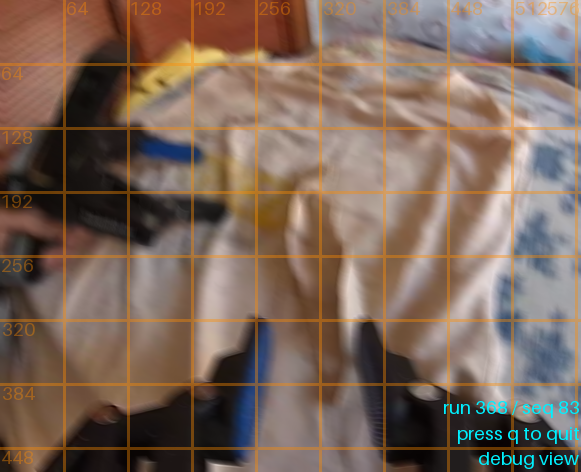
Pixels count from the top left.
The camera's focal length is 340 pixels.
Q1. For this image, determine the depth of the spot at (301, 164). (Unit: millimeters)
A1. In camera coordinates, the spot at (301, 164) has a depth of 287 mm.

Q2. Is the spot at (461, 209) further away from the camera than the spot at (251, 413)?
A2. yes

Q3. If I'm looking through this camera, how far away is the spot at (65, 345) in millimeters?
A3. The camera sees the spot at (65, 345) at a depth of 196 mm.

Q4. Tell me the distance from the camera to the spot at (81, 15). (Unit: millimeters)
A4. From the viewpoint of this photo, the spot at (81, 15) is 627 mm away.

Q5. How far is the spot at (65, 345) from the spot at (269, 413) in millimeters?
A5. The vector from the spot at (65, 345) to the spot at (269, 413) has a length of 160 mm.

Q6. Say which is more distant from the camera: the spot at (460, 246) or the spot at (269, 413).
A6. Of the two, the spot at (460, 246) and the spot at (269, 413), the farther is the spot at (460, 246).

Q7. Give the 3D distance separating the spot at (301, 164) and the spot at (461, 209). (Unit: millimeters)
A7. The segment joining the spot at (301, 164) and the spot at (461, 209) has a length of 139 mm.

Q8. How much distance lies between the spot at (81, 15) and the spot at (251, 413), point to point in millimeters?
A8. The direct distance between the spot at (81, 15) and the spot at (251, 413) works out to 1014 mm.

